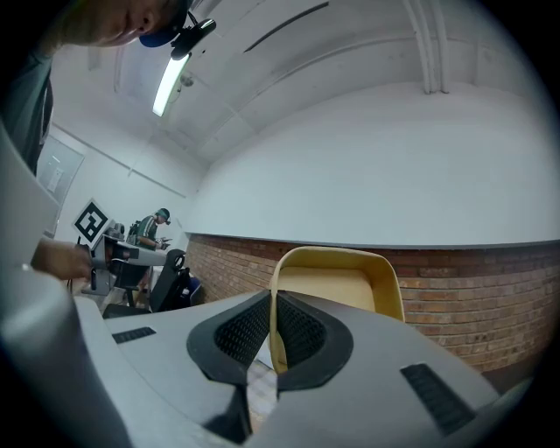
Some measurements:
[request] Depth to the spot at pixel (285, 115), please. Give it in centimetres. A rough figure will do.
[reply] Roughly 156 centimetres.
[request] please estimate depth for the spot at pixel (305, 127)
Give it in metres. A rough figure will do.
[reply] Roughly 1.23 metres.
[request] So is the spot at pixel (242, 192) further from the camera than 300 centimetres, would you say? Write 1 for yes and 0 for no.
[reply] 0
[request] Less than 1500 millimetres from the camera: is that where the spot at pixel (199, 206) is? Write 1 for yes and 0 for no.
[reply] 0
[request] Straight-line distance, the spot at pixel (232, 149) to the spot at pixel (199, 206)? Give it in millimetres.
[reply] Roughly 1276 millimetres.
